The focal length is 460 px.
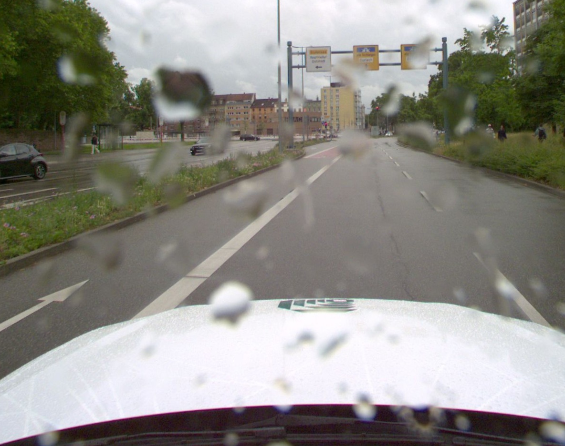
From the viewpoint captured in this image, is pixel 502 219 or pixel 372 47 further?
pixel 372 47

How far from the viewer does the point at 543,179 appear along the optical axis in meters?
12.2

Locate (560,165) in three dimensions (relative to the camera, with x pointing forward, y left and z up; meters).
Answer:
(11.31, -7.09, 1.41)

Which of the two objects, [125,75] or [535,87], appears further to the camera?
[125,75]

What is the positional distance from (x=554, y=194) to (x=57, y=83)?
37865mm

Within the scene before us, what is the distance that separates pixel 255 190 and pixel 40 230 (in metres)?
5.96

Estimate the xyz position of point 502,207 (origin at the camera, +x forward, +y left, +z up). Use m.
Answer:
(8.78, -4.24, 0.29)

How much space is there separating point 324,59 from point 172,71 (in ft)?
142

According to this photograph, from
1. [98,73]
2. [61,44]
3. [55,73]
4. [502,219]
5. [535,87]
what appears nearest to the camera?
[502,219]

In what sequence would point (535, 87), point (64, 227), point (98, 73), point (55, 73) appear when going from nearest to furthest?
point (64, 227), point (55, 73), point (535, 87), point (98, 73)

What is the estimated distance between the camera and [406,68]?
29788mm

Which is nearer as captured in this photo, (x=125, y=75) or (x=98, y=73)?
(x=98, y=73)

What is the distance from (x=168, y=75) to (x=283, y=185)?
61.3 m

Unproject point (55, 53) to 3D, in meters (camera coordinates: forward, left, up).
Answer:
(30.71, 15.40, 11.38)

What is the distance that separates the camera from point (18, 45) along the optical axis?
27.8 meters

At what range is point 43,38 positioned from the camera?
30123 mm

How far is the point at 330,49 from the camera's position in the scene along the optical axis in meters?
30.2

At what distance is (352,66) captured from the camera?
32.2 meters

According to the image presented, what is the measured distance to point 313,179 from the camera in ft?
46.6

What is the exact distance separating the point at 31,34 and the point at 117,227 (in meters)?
29.9

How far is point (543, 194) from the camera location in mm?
10284

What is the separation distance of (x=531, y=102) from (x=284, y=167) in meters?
31.8

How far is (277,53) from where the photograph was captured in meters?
25.7
